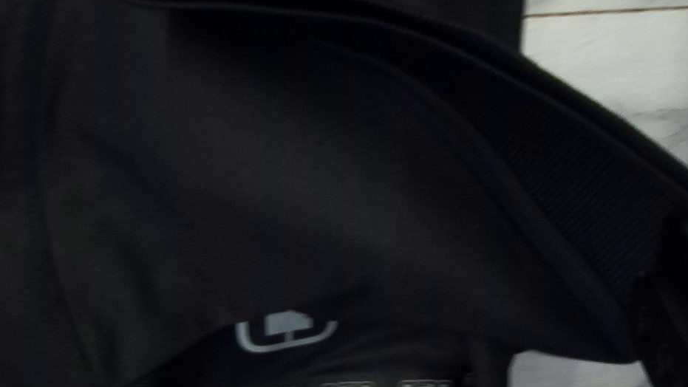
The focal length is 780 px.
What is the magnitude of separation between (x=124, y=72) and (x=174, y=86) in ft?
0.054

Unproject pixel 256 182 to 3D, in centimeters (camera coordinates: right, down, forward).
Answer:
(-2.4, -0.3, 22.0)

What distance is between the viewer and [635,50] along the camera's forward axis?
0.981 feet

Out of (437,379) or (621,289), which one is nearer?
(621,289)

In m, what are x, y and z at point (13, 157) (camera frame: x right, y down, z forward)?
(-0.093, -0.010, 0.230)

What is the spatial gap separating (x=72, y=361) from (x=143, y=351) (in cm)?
2.1

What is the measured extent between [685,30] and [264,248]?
19.0 centimetres

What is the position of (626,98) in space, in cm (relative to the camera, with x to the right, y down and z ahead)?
(11.1, -3.7, 30.5)

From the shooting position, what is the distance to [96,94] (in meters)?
0.231

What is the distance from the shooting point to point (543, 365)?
33.6 cm

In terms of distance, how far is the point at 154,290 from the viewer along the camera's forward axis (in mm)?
244

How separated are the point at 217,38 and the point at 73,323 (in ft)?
0.319

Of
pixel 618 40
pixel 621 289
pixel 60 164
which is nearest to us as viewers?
pixel 621 289

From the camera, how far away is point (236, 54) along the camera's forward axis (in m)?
0.216

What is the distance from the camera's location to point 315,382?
28.9 cm

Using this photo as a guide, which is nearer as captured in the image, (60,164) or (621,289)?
(621,289)

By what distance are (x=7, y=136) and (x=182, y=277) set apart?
0.207 feet

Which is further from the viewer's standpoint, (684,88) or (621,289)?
(684,88)

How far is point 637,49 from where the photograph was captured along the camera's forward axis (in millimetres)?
299

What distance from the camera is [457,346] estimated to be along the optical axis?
29.6 cm

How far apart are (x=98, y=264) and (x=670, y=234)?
167mm

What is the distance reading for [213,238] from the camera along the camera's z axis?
0.772 ft

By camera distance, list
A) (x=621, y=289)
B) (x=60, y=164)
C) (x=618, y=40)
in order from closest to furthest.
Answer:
1. (x=621, y=289)
2. (x=60, y=164)
3. (x=618, y=40)
